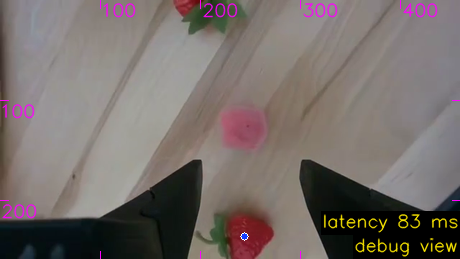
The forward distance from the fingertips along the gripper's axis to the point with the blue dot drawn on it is 2.3 centimetres.
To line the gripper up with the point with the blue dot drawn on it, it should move 0.2 centimetres to the left and 6.0 centimetres down.
